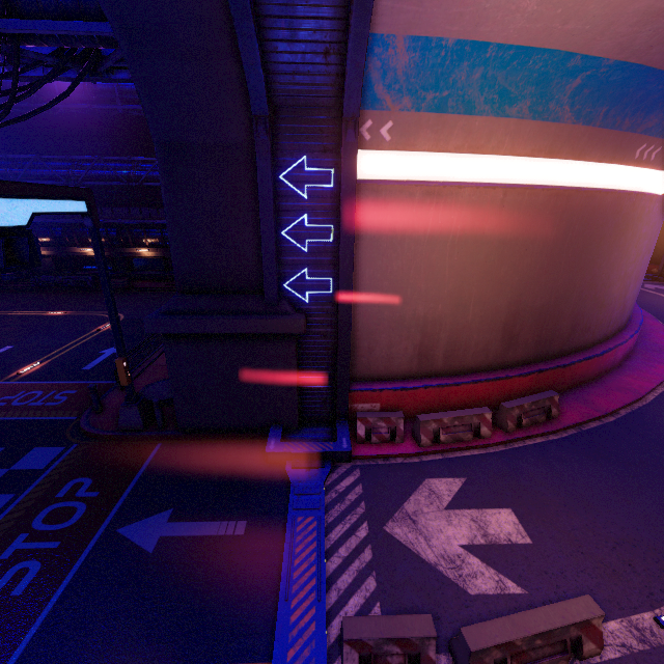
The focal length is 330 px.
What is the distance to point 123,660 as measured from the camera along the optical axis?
5477mm

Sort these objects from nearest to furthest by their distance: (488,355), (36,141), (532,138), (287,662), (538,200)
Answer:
(287,662) → (532,138) → (538,200) → (488,355) → (36,141)

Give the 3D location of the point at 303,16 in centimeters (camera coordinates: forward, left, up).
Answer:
(621, 53, 591)

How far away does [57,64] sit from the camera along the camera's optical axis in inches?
363

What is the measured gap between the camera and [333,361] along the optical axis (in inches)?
413

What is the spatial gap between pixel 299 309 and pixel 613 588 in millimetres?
9349

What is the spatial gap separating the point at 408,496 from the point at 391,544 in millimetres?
1477

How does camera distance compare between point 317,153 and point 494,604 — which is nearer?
point 494,604

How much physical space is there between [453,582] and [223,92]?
11.7 meters

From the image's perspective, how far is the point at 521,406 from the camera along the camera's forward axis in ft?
36.2

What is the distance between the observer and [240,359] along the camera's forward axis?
9.95m

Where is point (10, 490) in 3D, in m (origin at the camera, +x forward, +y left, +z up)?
(8.70, 8.42, -4.15)

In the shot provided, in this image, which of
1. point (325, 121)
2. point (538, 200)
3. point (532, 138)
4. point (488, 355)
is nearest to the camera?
point (325, 121)

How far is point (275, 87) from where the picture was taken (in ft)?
24.6

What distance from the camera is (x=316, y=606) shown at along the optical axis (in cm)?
619

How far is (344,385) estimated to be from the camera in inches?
416

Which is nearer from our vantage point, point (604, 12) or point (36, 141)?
point (604, 12)

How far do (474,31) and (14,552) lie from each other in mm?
14675

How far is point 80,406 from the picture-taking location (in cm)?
1238

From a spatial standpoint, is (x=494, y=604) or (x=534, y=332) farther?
(x=534, y=332)

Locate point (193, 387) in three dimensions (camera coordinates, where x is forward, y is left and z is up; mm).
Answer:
(10234, 4270, -1711)

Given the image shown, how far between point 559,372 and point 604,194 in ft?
21.5

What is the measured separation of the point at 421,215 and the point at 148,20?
7.55m
